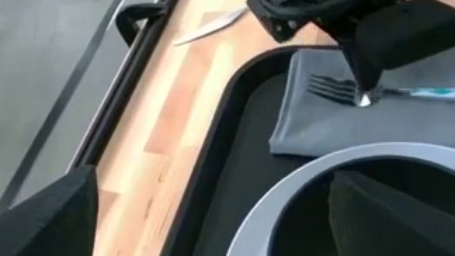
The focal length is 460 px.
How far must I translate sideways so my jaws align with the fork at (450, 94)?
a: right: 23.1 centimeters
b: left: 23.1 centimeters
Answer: a
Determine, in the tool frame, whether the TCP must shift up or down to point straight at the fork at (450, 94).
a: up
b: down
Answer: b
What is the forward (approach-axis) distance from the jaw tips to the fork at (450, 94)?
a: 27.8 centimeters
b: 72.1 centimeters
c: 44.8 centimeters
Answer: a
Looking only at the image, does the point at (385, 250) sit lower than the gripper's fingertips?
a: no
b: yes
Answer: b
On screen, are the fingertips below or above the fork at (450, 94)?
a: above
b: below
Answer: b
